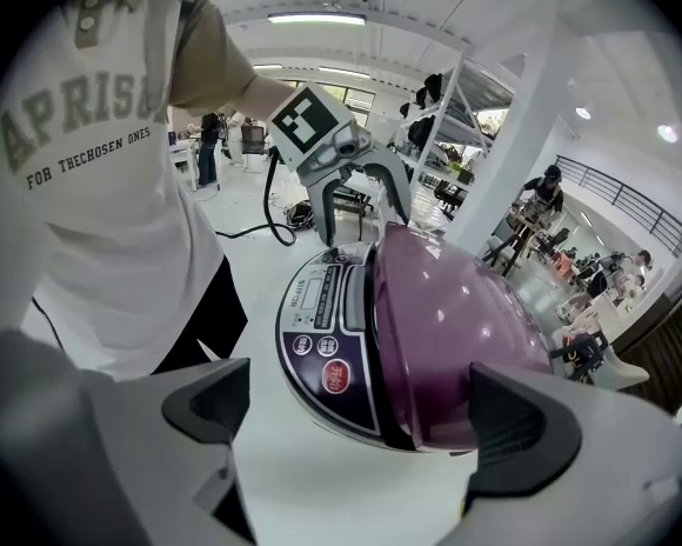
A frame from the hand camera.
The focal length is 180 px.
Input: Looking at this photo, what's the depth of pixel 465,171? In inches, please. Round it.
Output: Depth: 49 in.
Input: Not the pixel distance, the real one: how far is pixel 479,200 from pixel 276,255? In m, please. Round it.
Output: Roughly 1.75 m.
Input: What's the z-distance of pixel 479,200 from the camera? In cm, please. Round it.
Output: Roughly 96 cm.
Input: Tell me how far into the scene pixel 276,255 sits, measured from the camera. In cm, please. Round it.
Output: About 168 cm.
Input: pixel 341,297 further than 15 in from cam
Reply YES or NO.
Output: NO
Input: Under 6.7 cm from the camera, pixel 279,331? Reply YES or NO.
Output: NO
